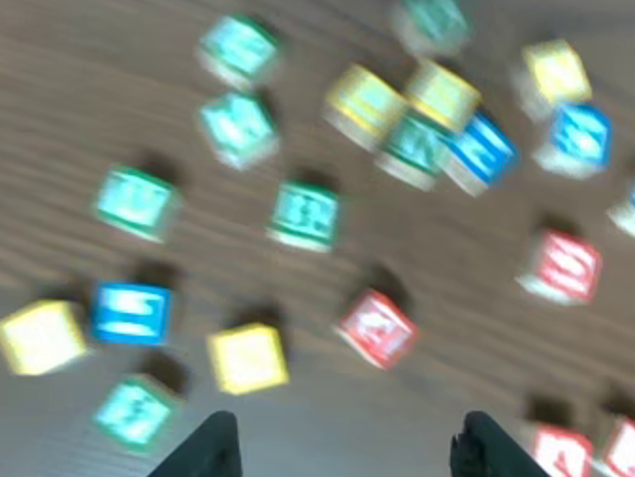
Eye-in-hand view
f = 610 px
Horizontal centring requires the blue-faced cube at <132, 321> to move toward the right.
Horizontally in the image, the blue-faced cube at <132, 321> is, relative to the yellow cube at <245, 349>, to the left.
